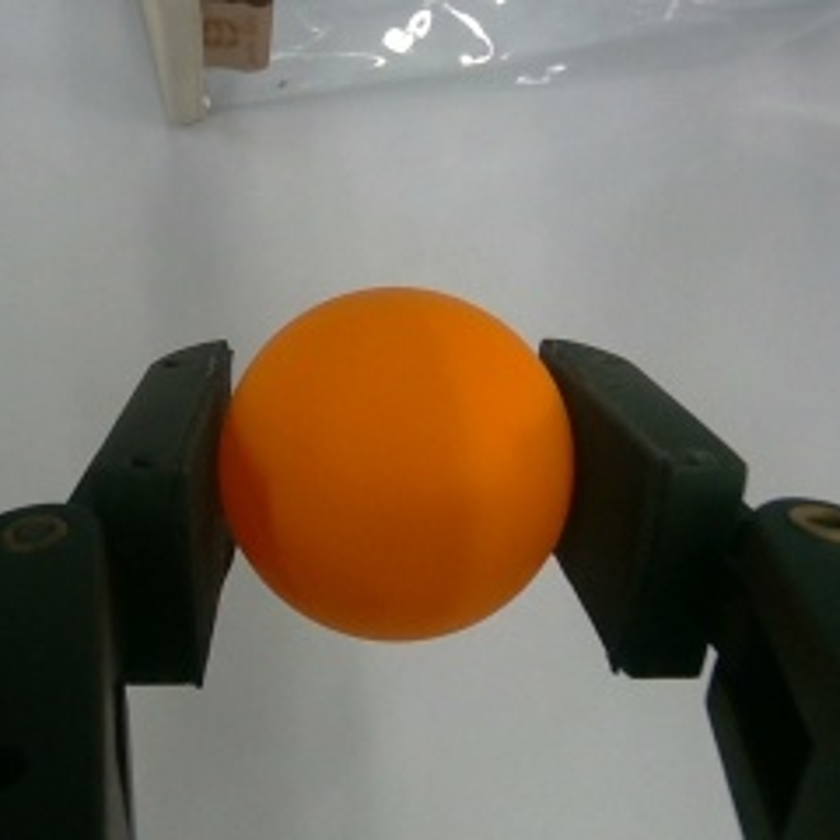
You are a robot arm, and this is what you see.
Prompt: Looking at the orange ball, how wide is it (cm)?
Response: 4.2 cm

